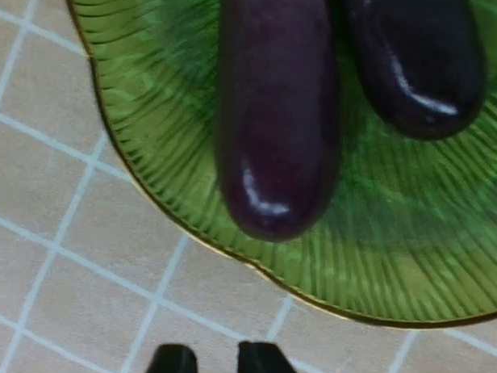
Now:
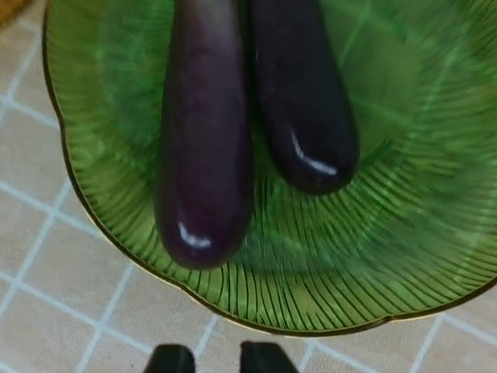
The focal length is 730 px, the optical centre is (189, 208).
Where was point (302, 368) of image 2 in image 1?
[404, 350]
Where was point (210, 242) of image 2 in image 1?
[287, 209]
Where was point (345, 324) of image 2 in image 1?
[467, 309]
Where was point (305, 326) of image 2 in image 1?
[410, 311]
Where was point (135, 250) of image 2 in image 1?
[194, 216]
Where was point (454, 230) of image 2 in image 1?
out of view
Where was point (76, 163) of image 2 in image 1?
[112, 110]
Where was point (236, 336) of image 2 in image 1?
[319, 308]
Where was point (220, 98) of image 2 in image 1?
[296, 17]
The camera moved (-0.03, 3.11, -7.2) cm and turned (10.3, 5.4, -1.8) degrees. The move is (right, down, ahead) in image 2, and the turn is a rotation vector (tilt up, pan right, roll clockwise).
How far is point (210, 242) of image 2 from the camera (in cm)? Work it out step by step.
Same point in image 1: (287, 209)
Lens distortion: small
With the camera's turn undone = (287, 209) rotated by (-10.3, -5.4, 1.8) degrees = (216, 343)
Shift in y = 343 - 242 = 101 px
Pixels from centre = 343 - 208 = 135 px
Depth = (focal length · move down - pixels from centre · move ahead) / shift = (730 · 3.11 - 135 · (-7.2)) / 101 = (2270.3 - (-972)) / 101 = 3242.3 / 101 = 32.1 cm
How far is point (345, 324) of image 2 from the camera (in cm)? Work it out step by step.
Same point in image 1: (467, 309)
Lens distortion: small
With the camera's turn undone = (467, 309) rotated by (-10.3, -5.4, 1.8) degrees = (395, 450)
Shift in y = 450 - 324 = 126 px
Pixels from centre = 450 - 208 = 242 px
Depth = (focal length · move down - pixels from centre · move ahead) / shift = (730 · 3.11 - 242 · (-7.2)) / 126 = (2270.3 - (-1742.4)) / 126 = 4012.7 / 126 = 31.8 cm
